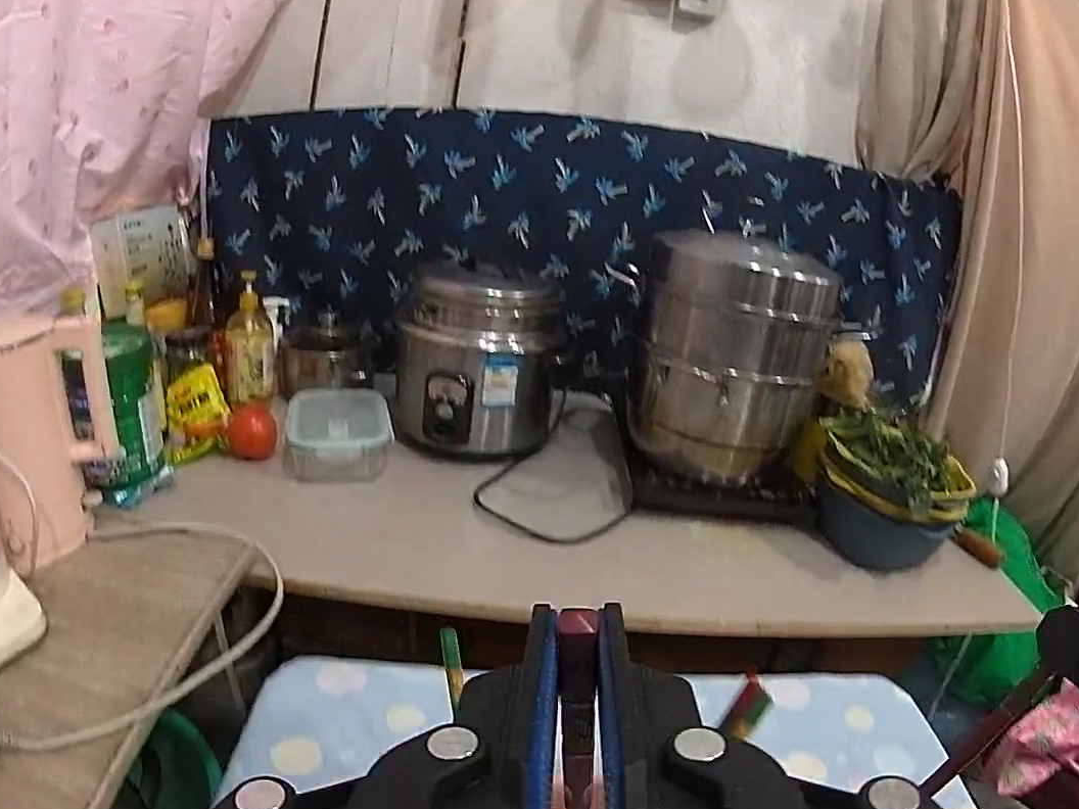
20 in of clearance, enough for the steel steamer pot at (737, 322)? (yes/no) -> yes
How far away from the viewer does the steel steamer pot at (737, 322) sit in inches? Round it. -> 30
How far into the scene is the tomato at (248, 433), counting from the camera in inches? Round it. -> 32
